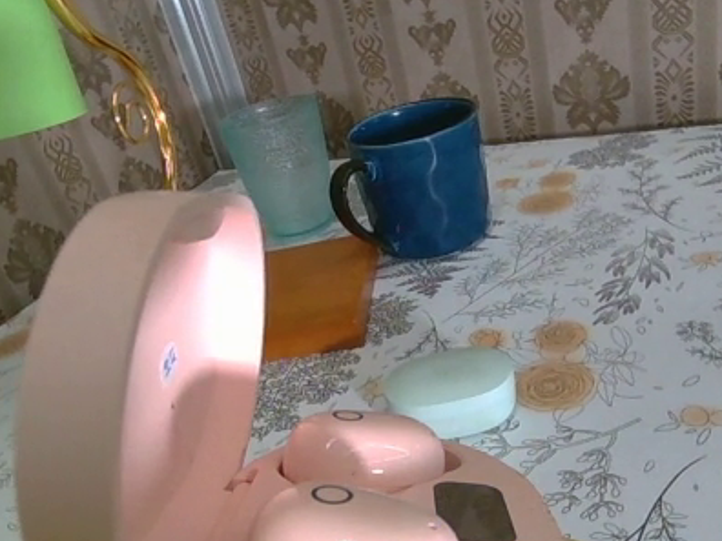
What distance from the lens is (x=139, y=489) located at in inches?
2.50

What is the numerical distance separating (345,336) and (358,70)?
1.370 feet

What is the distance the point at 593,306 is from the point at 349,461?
0.327m

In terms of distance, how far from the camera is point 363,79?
0.750 meters

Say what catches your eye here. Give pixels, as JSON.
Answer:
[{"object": "lid", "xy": [141, 403]}]

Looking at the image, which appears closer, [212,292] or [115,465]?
[115,465]

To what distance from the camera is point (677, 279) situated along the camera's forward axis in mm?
387

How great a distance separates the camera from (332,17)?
730mm

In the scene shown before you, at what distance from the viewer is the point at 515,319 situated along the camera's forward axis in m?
0.392

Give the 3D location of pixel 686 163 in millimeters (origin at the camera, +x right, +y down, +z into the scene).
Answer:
(238, -78, 520)

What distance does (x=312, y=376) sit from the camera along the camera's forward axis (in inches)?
15.41

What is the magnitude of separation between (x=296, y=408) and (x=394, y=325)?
8.4 centimetres

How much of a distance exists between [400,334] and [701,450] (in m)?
0.179

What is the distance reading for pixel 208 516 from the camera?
7.4 cm

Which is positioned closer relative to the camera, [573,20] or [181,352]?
[181,352]

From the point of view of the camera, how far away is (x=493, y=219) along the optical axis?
0.516 meters

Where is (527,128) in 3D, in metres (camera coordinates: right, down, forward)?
(0.162, -0.137, 0.699)

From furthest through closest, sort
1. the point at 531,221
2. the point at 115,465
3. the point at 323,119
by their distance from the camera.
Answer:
the point at 323,119 > the point at 531,221 > the point at 115,465
